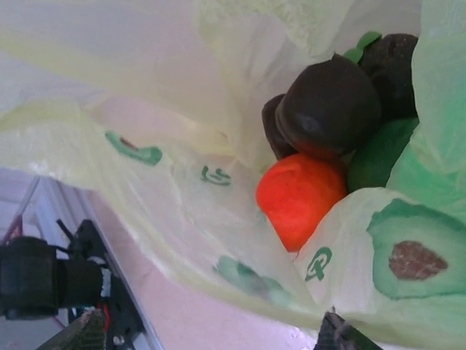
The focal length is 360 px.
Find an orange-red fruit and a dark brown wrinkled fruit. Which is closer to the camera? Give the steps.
Orange-red fruit: at (300, 189), depth ~ 24.2 cm
Dark brown wrinkled fruit: at (329, 111), depth ~ 20.9 cm
Compare the depths: 20.9 < 24.2
Closer: dark brown wrinkled fruit
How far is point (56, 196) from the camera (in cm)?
61.7
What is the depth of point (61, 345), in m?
0.07
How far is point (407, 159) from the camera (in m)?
0.17
